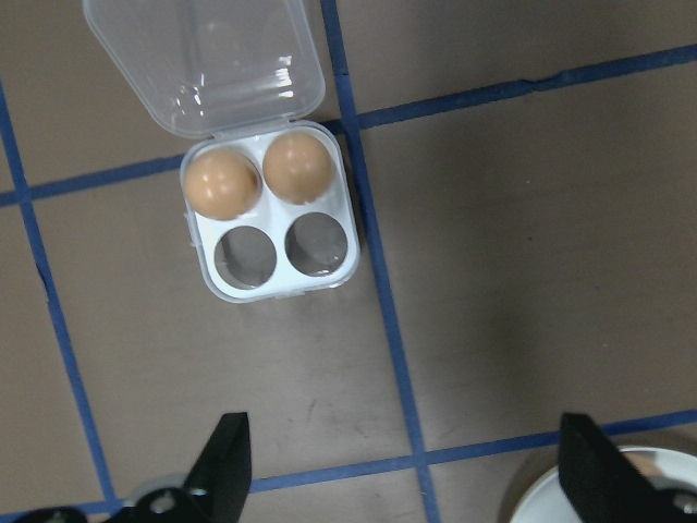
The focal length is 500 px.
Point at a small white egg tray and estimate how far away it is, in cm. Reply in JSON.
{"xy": [272, 215], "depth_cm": 31.3}
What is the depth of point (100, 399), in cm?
37.0
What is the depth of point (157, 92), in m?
0.325
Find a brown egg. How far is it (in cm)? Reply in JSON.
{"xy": [298, 166], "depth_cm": 27.9}
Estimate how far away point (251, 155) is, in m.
0.307
